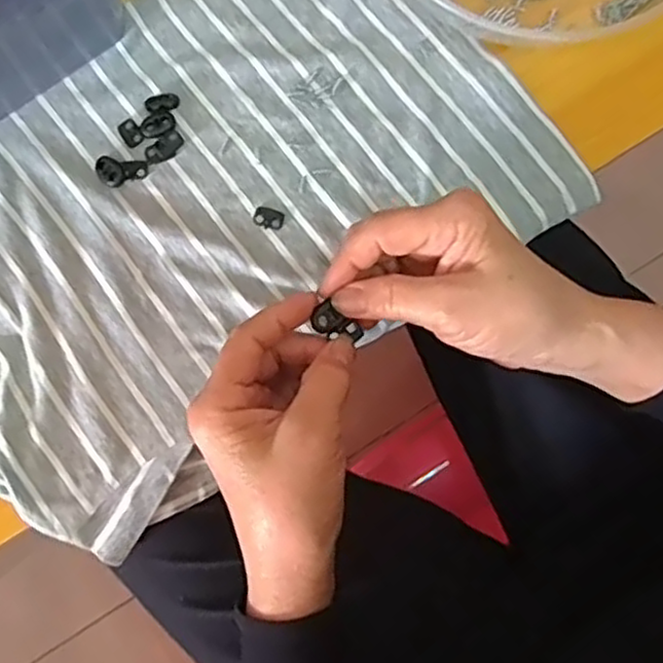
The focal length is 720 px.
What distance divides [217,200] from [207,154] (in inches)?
1.24

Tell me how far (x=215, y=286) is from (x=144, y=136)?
107 millimetres

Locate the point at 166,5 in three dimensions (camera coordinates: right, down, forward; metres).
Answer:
(-0.109, -0.213, 0.451)

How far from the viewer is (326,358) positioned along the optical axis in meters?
0.351

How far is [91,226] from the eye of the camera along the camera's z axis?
427 millimetres

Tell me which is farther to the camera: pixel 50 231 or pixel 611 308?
pixel 50 231

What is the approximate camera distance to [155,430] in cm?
41.2

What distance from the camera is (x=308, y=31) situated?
1.493 feet

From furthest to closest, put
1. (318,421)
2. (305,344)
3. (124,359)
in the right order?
(124,359), (305,344), (318,421)

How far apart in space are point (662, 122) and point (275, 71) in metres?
0.247

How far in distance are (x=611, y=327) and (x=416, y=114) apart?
0.611 ft

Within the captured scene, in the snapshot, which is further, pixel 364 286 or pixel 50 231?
pixel 50 231

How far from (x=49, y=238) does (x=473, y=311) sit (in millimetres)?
257

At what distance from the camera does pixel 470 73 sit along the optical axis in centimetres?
45.3

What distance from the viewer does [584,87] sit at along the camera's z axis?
465mm

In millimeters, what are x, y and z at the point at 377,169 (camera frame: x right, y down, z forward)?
(27, -101, 444)

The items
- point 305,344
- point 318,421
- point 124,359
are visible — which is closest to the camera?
point 318,421

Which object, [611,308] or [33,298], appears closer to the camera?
[611,308]

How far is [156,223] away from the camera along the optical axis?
0.429 metres

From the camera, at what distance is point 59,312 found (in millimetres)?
418

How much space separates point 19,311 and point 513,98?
329 mm

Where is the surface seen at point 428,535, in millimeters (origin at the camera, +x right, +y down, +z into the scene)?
(59, 128, 479)

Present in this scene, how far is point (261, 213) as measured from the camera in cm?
43.5
